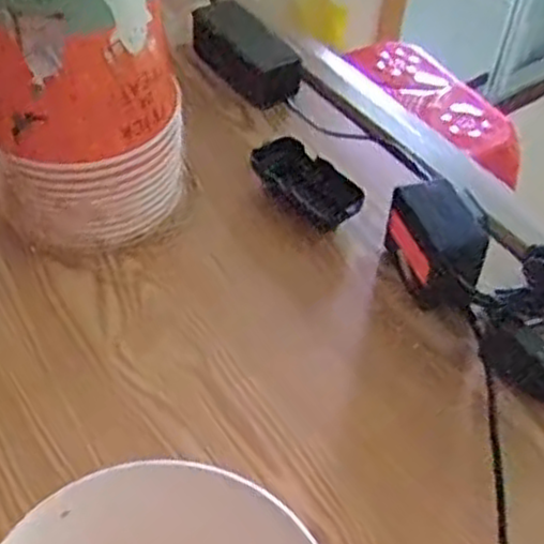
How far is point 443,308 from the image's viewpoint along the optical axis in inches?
24.77

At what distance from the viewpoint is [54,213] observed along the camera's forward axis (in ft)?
2.145

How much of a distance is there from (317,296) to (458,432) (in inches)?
6.10

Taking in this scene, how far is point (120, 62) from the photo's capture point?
57.7 cm

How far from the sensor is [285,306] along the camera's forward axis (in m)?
0.650

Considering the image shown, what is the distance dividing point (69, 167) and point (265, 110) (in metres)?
0.254

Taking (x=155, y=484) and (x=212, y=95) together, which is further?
(x=212, y=95)

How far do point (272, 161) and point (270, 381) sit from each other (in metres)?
0.219

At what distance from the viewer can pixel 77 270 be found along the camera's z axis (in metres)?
0.657

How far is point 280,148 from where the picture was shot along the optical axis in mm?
719

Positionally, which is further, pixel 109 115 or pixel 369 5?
pixel 369 5

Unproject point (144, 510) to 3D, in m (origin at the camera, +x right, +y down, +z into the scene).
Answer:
(-0.069, 0.128, 0.438)

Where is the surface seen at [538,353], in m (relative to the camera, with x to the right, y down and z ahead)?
(0.189, 0.058, 0.585)

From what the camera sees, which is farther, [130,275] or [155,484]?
[130,275]

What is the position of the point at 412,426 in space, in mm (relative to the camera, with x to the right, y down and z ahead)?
(99, 109, 579)

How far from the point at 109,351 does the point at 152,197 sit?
0.139 metres

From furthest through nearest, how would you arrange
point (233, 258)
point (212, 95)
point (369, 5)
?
point (369, 5) > point (212, 95) > point (233, 258)

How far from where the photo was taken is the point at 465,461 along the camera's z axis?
1.825 feet

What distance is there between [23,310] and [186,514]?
262 millimetres

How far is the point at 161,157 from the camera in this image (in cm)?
66.9

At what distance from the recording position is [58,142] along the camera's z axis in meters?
0.597

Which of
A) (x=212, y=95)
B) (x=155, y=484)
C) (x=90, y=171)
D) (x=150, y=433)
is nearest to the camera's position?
(x=155, y=484)

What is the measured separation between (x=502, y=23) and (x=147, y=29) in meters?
1.921
